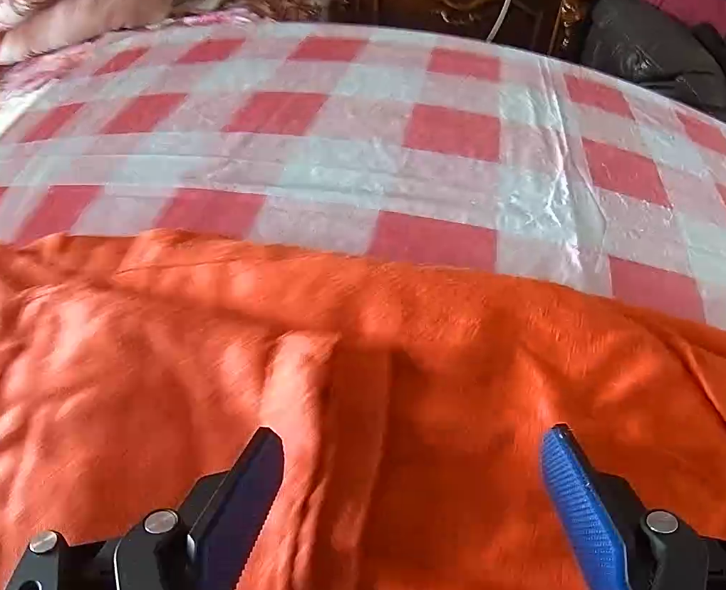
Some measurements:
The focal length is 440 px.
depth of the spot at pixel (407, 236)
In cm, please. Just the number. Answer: 20.5
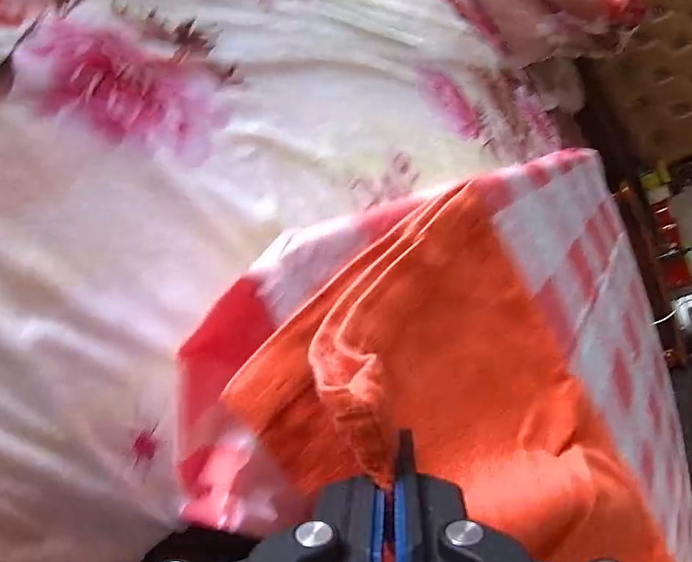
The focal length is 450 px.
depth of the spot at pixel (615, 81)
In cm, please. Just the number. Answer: 130.9
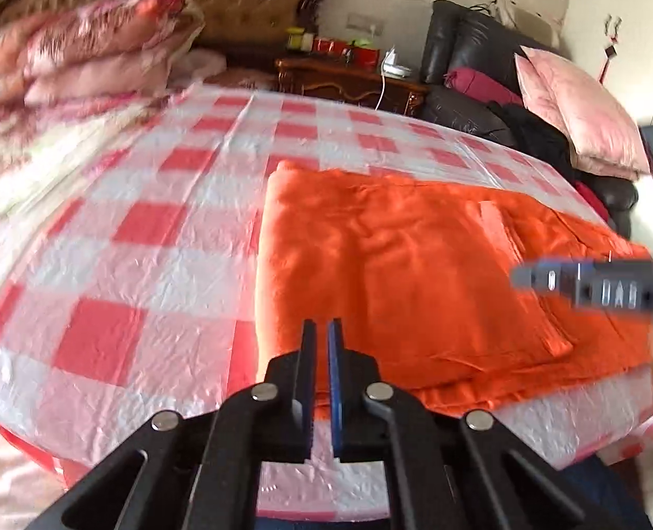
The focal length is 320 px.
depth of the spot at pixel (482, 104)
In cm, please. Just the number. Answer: 91.9
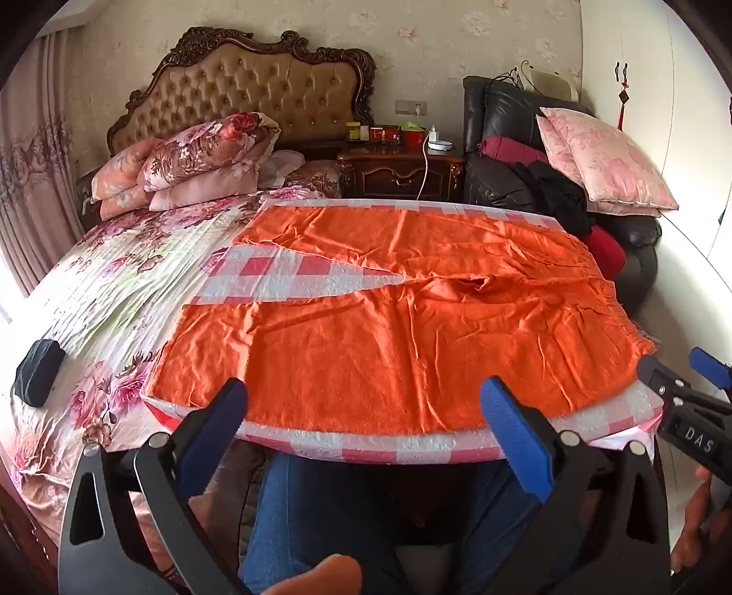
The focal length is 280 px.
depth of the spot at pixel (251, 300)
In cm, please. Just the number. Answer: 43.4
